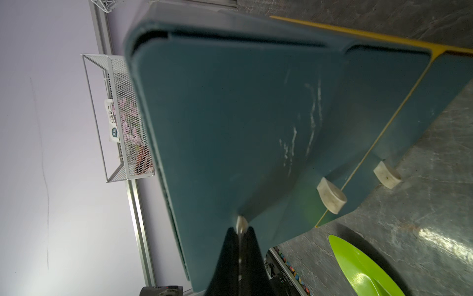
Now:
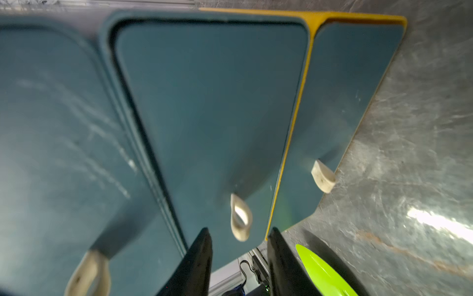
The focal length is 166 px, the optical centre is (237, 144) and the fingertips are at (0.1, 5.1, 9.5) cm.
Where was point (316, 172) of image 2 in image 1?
[380, 171]
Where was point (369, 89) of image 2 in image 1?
[443, 105]
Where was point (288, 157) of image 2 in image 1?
[368, 155]
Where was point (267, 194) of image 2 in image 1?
[341, 183]
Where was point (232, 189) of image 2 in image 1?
[325, 174]
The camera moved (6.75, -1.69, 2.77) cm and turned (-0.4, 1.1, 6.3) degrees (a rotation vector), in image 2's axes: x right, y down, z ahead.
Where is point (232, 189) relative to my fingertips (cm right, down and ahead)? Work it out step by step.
Match in image 1: (325, 174)
Lens distortion: small
With the camera's turn undone = (325, 174) rotated by (0.4, -1.1, -6.3) degrees = (324, 163)
Shift in x = 324 - 232 = 92 px
Pixels from centre = 324 - 237 = 87 px
Depth = (focal length * move right - pixels from centre * move ahead) / shift = (166 * 6.75 - 87 * 2.77) / 92 = (1120.5 - 240.99) / 92 = 879.51 / 92 = 9.6 cm
Right of the camera ≈ -0.3 cm
Down from the camera ≈ 2.4 cm
Offset = (right, down, depth) - fingertips = (-0.3, 2.4, 9.6) - (0.1, 5.1, 9.5) = (-0.4, -2.7, 0.1) cm
Would closing now pinch that exact spot? no
